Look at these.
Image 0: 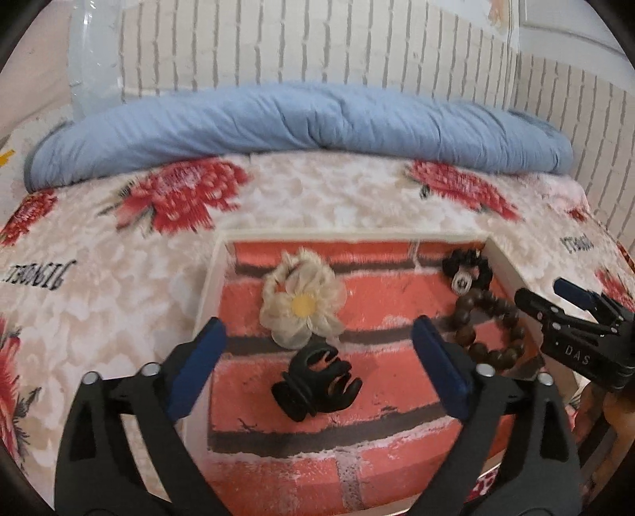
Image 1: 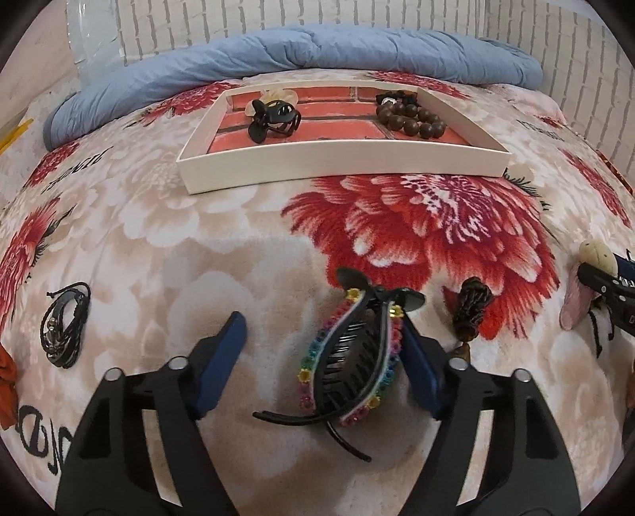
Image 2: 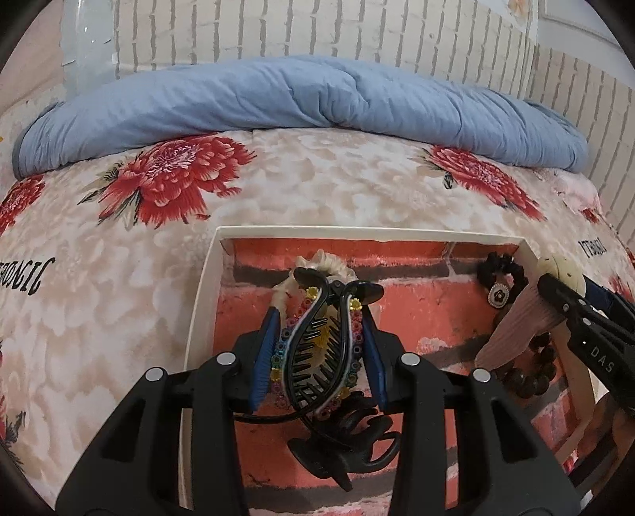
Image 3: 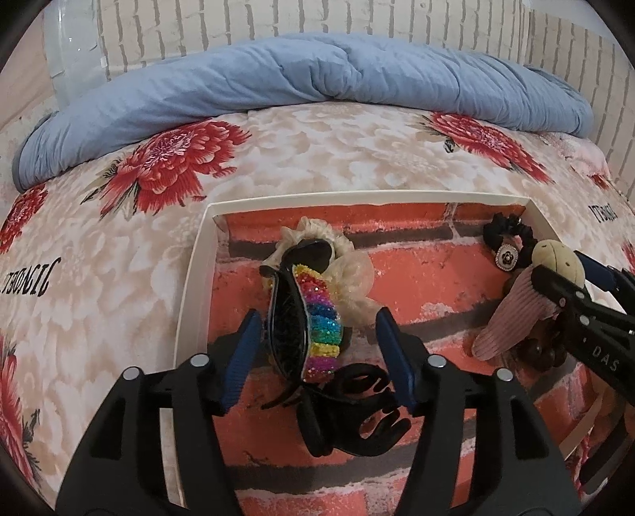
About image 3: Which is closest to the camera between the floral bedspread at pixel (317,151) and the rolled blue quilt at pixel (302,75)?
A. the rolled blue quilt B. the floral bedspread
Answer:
B
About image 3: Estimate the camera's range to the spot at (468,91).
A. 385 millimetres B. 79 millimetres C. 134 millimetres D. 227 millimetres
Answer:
A
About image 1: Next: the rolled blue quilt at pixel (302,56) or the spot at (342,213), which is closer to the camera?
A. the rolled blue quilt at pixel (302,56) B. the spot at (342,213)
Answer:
B
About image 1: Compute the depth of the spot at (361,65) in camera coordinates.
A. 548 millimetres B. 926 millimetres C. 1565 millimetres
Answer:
A
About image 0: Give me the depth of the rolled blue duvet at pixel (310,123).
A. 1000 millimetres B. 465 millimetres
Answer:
B
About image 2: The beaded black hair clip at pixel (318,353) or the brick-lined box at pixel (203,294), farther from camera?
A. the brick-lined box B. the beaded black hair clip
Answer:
A
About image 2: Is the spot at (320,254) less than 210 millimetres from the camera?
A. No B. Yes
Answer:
B
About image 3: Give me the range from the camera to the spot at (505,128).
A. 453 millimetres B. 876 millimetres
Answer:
A
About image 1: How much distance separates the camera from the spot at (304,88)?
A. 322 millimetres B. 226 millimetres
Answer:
A
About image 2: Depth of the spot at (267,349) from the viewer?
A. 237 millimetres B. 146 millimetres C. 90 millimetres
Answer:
C
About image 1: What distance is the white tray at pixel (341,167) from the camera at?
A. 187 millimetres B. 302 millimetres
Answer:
A
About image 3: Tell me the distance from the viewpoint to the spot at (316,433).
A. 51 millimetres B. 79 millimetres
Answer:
B
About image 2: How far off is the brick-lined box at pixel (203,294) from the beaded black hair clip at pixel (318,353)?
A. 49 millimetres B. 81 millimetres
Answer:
B
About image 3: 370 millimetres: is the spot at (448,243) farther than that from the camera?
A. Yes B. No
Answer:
B
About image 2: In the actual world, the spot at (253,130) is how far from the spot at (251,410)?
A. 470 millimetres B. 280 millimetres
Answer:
A
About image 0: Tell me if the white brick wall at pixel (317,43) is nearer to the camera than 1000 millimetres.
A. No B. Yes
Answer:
B
